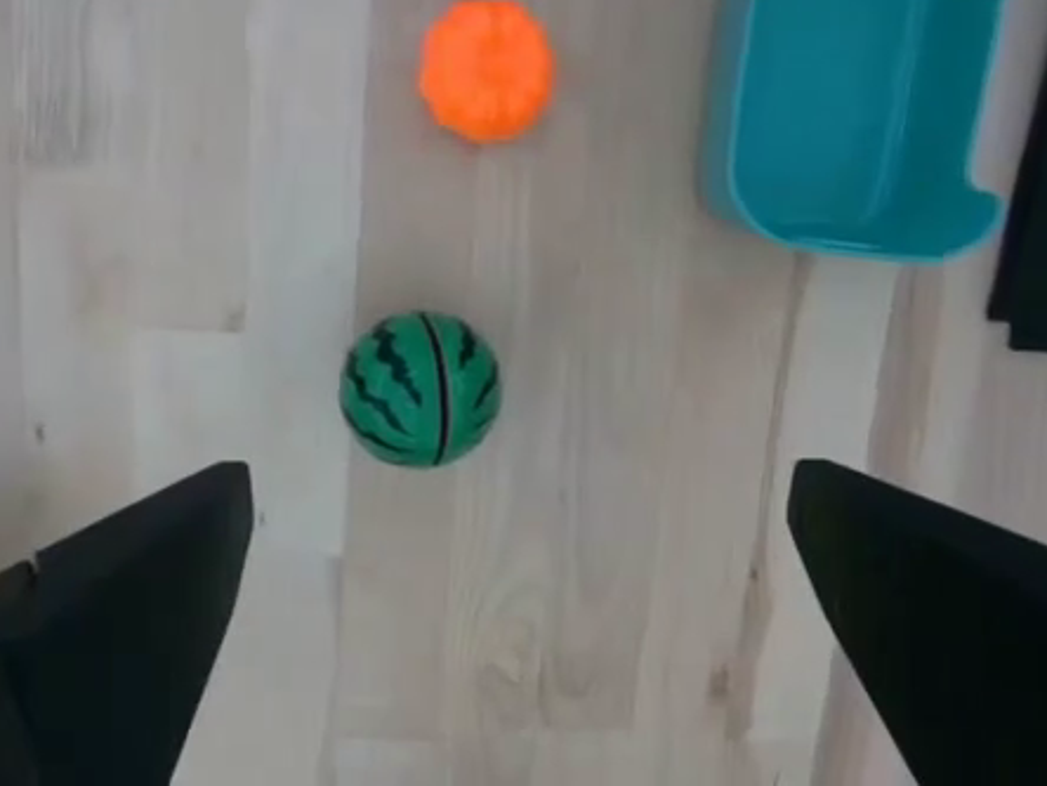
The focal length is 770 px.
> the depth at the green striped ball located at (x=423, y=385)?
Approximately 0.273 m.
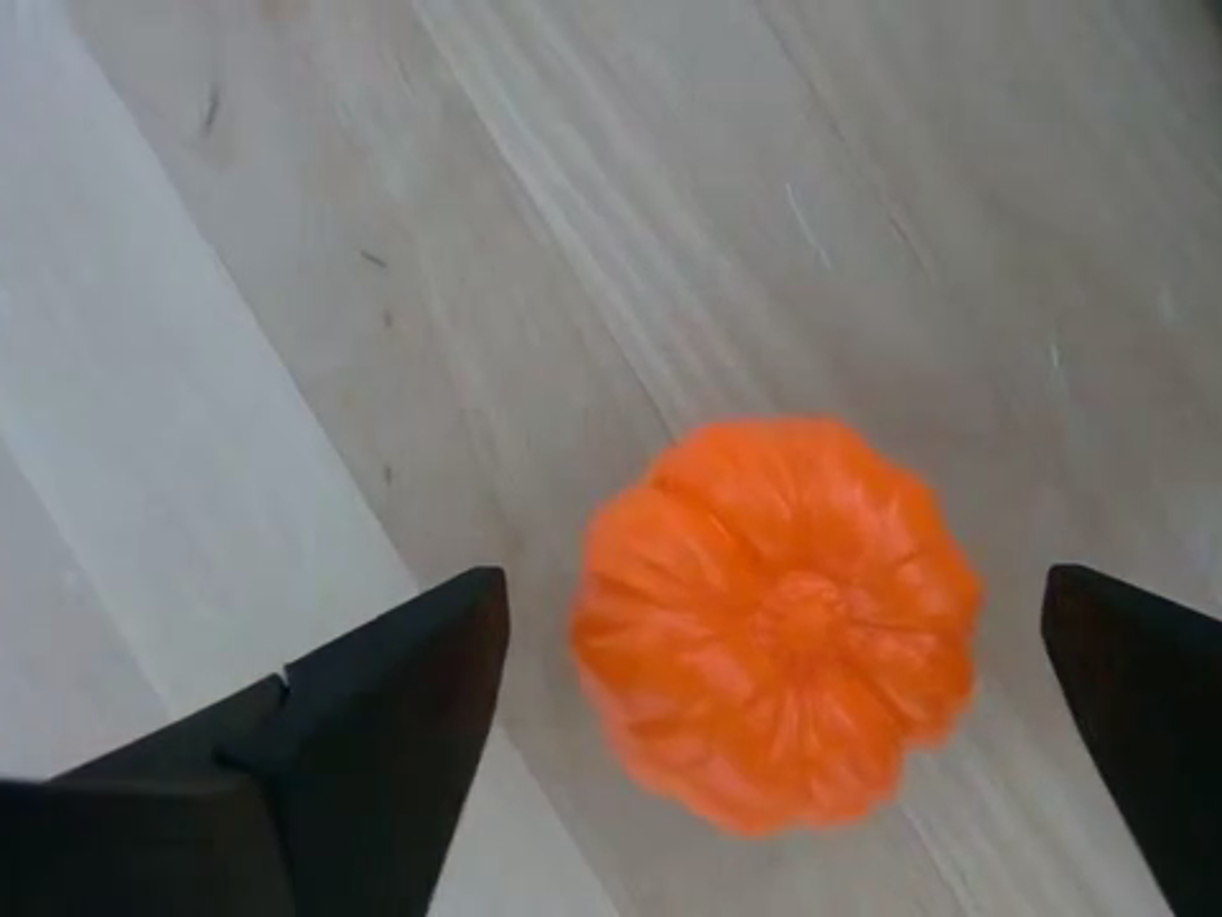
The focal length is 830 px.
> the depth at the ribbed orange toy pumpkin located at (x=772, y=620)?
Approximately 0.091 m.
